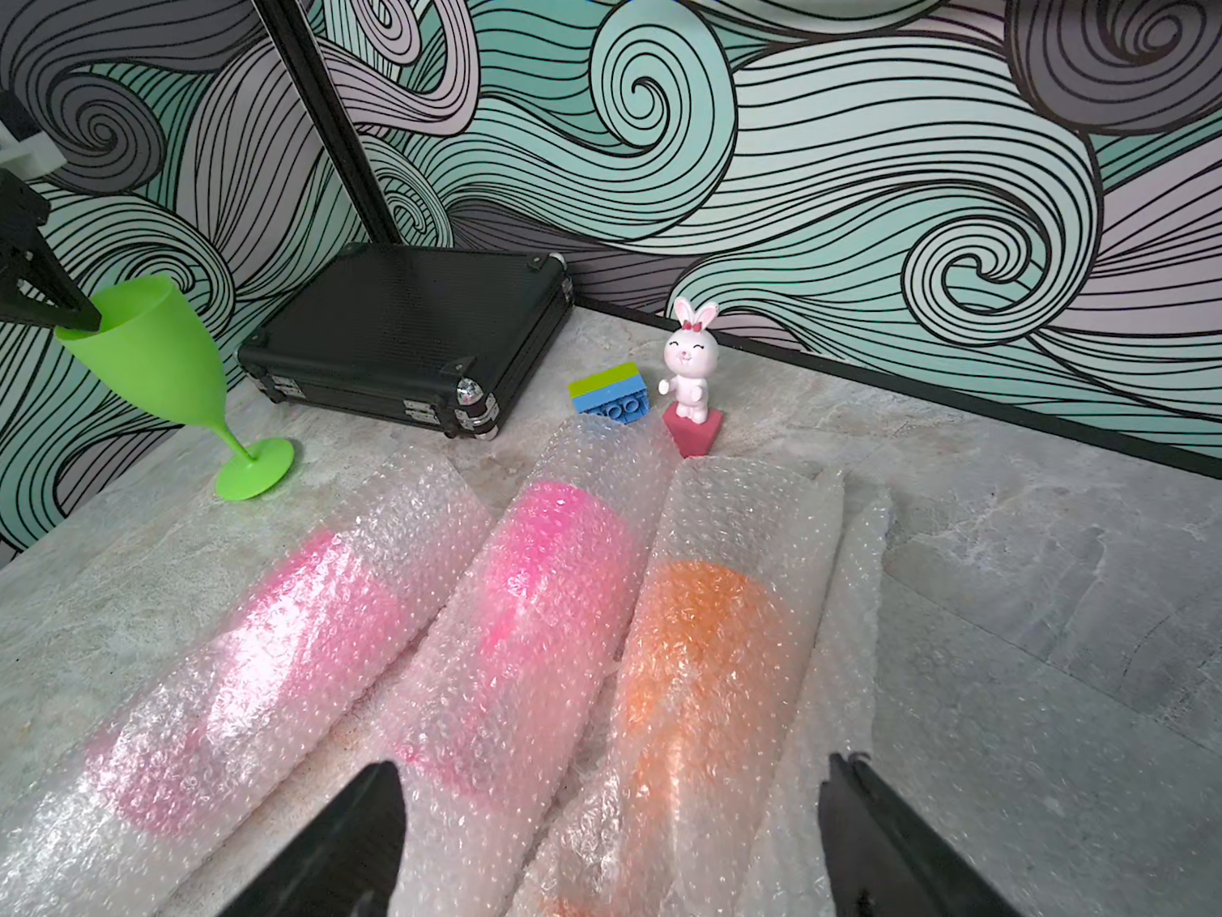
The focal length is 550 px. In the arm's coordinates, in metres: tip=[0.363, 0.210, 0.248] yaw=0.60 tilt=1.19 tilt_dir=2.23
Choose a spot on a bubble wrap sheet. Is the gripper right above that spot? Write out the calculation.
Bubble wrap sheet: pixel (632, 896)
Spot straight below the gripper: (658, 916)
Gap right in the image ~ -0.010 m
Gap up in the image ~ 0.006 m
Image right, in the arm's axes = (cos(yaw), sin(yaw)) = (cos(0.60), sin(0.60)) = (0.825, 0.565)
Image up, in the arm's axes = (-sin(yaw), cos(yaw)) = (-0.565, 0.825)
Move = gap right * image right + gap up * image up = -0.010 * (0.825, 0.565) + 0.006 * (-0.565, 0.825) = (-0.012, -0.001) m
Target = tip + move = (0.363, 0.210) + (-0.012, -0.001) = (0.351, 0.209) m
Length of the move = sqrt((-0.012)**2 + (-0.001)**2) = 0.012 m
Lined up (within 0.02 m)? 0.012 < 0.02, so yes
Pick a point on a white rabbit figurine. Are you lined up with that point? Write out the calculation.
White rabbit figurine: pixel (691, 349)
Spot straight below the gripper: (658, 916)
Gap right in the image ~ 0.048 m
Gap up in the image ~ 0.329 m
Image right, in the arm's axes = (cos(yaw), sin(yaw)) = (cos(0.60), sin(0.60)) = (0.825, 0.565)
Image up, in the arm's axes = (-sin(yaw), cos(yaw)) = (-0.565, 0.825)
Move = gap right * image right + gap up * image up = 0.048 * (0.825, 0.565) + 0.329 * (-0.565, 0.825) = (-0.146, 0.299) m
Target = tip + move = (0.363, 0.210) + (-0.146, 0.299) = (0.217, 0.509) m
Length of the move = sqrt((-0.146)**2 + 0.299**2) = 0.333 m
Lined up (within 0.02 m)? 0.333 >= 0.02, so no
